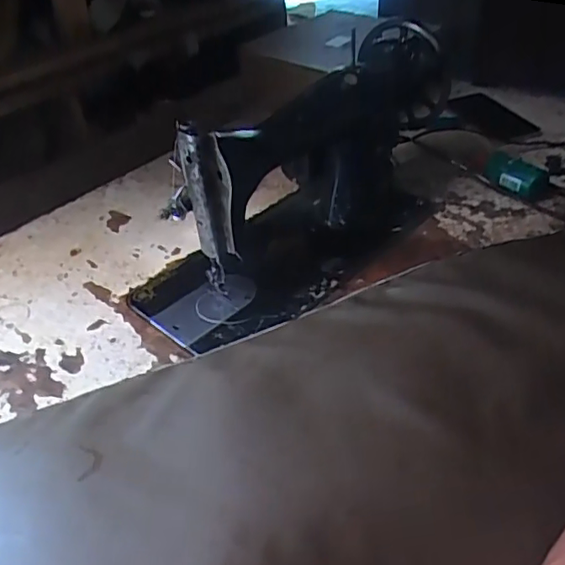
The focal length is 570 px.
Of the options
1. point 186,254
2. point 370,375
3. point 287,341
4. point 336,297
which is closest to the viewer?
point 370,375

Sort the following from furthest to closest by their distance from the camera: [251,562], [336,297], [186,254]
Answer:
[186,254]
[336,297]
[251,562]

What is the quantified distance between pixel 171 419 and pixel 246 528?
11.3 centimetres

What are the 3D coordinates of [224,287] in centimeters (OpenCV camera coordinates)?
(-6.4, 0.5, 63.5)

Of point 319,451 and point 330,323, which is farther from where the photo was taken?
point 330,323

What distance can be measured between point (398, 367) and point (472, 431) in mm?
75

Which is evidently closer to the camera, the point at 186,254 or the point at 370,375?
the point at 370,375

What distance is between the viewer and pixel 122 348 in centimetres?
58.9

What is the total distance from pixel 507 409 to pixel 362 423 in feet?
0.436

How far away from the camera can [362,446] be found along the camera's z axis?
0.424 metres

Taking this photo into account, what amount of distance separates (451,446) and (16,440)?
34.3 centimetres

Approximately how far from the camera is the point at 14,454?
0.439 meters

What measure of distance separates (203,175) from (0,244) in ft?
1.219

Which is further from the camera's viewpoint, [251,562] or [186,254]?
[186,254]

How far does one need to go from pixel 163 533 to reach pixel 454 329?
299 mm

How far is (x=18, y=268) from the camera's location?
710 mm

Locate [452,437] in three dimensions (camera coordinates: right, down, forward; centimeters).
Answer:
(13.3, 12.2, 44.9)

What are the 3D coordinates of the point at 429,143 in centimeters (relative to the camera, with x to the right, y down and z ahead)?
(20.7, -19.6, 80.7)

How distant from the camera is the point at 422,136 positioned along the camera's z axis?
2.626 feet

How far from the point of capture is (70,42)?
0.900 m

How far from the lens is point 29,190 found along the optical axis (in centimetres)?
88.5

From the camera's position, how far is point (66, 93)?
2.607 ft

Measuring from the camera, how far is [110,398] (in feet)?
1.625
